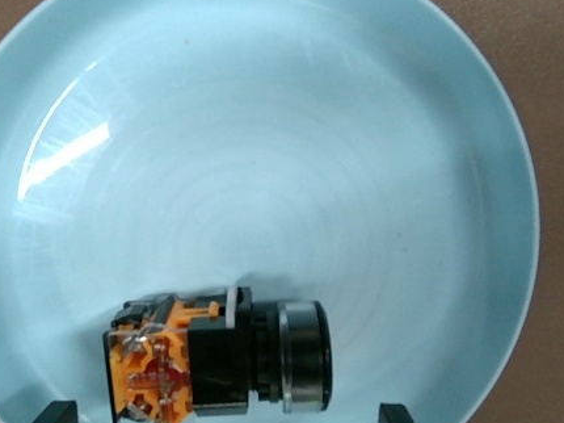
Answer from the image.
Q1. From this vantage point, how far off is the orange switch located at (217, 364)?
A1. 14.4 centimetres

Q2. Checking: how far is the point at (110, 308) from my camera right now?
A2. 16.8 centimetres

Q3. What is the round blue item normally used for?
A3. It is a plate, normally used for serving or holding food.

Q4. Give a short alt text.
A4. A black and orange electrical component with a silver ring lies on a light blue plate.

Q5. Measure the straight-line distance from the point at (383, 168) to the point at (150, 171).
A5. 7.7 centimetres

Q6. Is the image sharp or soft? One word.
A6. Soft

